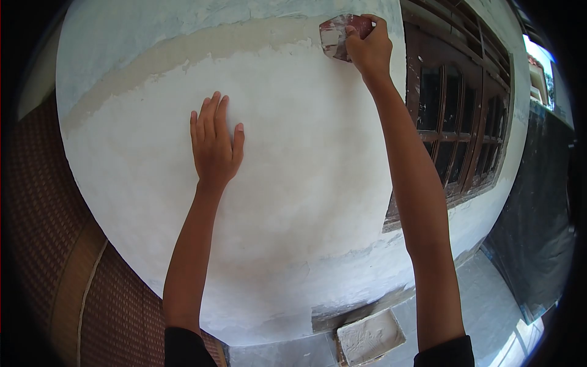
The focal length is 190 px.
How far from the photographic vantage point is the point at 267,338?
3.331 ft

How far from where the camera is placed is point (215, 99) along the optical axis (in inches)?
10.61

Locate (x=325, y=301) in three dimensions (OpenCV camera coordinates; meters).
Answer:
(0.158, 0.550, 0.781)

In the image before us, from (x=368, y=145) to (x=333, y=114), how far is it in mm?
114

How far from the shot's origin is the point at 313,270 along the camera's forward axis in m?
0.589

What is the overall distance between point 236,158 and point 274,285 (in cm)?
49.2

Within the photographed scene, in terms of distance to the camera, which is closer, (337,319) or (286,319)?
(286,319)

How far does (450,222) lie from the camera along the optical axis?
658 mm

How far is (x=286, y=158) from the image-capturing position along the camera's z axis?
373 mm

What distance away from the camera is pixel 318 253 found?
546mm

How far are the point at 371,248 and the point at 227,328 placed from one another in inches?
36.81

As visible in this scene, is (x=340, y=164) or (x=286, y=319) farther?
(x=286, y=319)

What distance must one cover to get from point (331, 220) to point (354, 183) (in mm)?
117

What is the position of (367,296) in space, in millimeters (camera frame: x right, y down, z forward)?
(424, 618, 879)

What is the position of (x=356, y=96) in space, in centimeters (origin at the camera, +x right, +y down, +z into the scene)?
(12.8, -18.5, 32.9)

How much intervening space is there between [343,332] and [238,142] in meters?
1.133

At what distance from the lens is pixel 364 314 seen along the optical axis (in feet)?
3.525

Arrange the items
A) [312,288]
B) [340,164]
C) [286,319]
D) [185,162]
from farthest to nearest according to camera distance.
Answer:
[286,319]
[312,288]
[340,164]
[185,162]

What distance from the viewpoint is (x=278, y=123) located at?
335mm

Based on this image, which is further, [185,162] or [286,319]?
[286,319]

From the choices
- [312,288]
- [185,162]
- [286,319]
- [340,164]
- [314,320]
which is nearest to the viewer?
[185,162]

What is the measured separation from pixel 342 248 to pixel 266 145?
396 mm

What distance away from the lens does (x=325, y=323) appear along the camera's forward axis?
100.7cm
